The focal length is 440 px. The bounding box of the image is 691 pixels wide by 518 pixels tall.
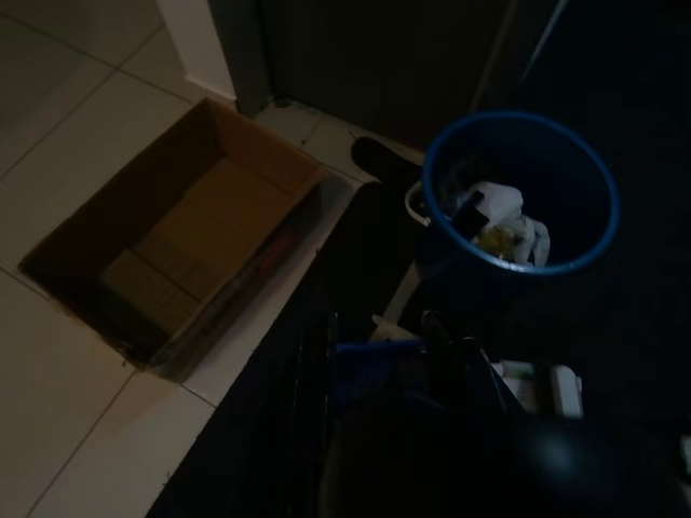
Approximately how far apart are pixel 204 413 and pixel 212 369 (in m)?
0.07

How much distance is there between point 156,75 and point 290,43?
1.300 feet

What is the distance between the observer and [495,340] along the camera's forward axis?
80.4 cm

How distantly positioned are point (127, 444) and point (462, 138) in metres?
0.74

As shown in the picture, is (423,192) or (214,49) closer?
(423,192)

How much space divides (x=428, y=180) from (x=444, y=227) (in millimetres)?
79

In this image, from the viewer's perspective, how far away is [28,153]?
37.51 inches

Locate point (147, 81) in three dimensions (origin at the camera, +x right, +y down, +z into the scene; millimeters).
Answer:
(-480, -426, 1041)

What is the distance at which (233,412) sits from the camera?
2.430 ft

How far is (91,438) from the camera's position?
72.9 cm

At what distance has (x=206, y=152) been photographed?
2.924ft

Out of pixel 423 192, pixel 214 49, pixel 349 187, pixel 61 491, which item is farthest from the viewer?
pixel 349 187

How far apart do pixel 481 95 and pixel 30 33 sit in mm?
1117

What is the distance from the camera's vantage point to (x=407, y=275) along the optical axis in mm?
844

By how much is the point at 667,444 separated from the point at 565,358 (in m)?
0.20

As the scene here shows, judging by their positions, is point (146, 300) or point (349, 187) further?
point (349, 187)

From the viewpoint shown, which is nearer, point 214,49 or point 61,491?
point 61,491

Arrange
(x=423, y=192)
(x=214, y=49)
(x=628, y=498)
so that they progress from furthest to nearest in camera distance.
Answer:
(x=214, y=49) → (x=423, y=192) → (x=628, y=498)

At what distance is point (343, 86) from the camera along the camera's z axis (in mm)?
900

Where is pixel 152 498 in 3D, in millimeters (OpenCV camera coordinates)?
(-311, 378, 694)

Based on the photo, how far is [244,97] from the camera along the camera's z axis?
938 millimetres

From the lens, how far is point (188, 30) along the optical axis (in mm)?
806

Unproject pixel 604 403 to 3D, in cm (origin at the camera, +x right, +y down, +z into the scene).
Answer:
(44.7, 25.1, 76.5)
